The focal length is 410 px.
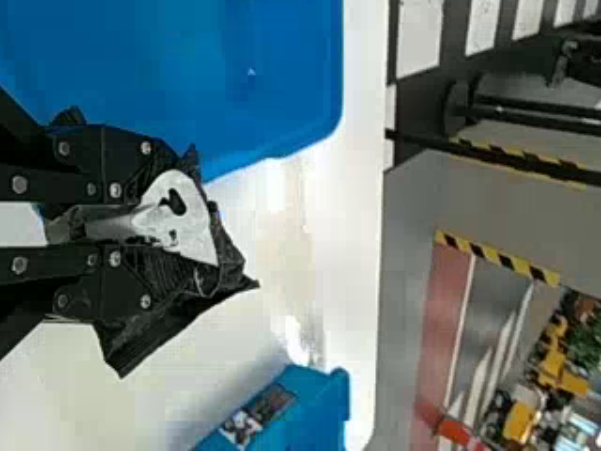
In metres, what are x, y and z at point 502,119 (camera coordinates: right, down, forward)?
(1.099, -0.578, 2.139)

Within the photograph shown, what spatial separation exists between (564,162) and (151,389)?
229.6cm

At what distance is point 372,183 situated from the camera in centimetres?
55.2

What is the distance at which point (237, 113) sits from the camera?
33.1 cm

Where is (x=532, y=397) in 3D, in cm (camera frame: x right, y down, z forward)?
(451.9, 335.7, 761.8)

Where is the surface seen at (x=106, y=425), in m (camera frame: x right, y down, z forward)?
(-0.170, 0.176, 0.364)

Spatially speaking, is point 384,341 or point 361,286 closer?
point 361,286

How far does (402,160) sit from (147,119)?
1.948 m

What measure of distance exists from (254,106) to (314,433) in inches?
18.28

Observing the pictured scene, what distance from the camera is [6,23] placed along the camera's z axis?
0.232 m

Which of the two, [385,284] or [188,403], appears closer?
[188,403]

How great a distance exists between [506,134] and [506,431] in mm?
7130

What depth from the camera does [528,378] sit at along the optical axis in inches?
336.66

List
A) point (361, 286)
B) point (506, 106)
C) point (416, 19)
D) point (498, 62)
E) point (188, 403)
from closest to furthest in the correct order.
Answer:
point (188, 403)
point (361, 286)
point (416, 19)
point (506, 106)
point (498, 62)

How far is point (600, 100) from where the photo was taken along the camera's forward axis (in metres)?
5.594

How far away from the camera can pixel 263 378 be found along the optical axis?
51.6 centimetres

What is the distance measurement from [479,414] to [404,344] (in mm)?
4674

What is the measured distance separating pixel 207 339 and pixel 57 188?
0.324m

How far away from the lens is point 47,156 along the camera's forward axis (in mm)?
131

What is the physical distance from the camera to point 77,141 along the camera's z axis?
136 millimetres

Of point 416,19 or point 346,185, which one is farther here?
point 416,19

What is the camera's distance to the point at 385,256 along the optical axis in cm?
234.1

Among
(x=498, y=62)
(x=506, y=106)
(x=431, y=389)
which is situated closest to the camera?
(x=506, y=106)
